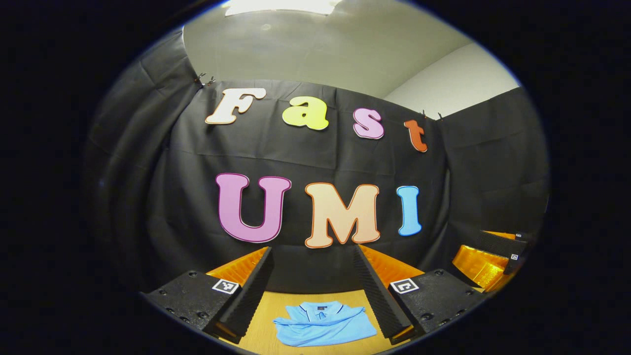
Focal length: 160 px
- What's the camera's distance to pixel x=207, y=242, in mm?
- 507 millimeters
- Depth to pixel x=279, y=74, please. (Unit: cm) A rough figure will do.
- 179 centimeters
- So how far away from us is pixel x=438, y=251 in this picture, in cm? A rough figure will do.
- 64 centimeters
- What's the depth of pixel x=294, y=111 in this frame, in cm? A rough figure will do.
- 75 centimeters
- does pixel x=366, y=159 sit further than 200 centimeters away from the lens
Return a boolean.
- False
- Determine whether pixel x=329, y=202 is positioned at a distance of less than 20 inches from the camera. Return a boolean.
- False
